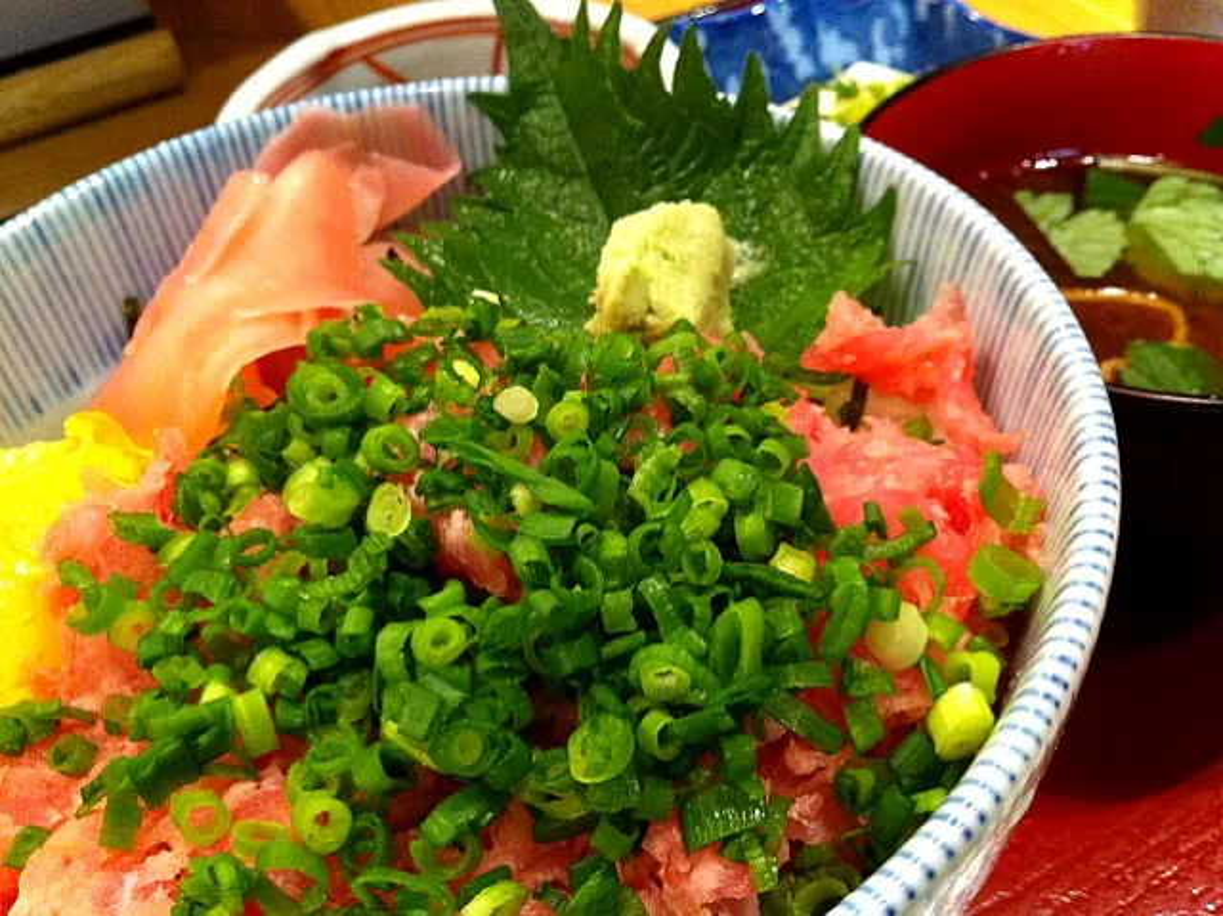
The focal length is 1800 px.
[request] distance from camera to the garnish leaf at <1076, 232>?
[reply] roughly 33.0 centimeters
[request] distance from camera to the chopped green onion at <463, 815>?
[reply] roughly 21.5 centimeters
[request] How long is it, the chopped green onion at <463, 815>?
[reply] roughly 1.1 centimeters
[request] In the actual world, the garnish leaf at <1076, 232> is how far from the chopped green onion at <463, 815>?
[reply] roughly 17.5 centimeters
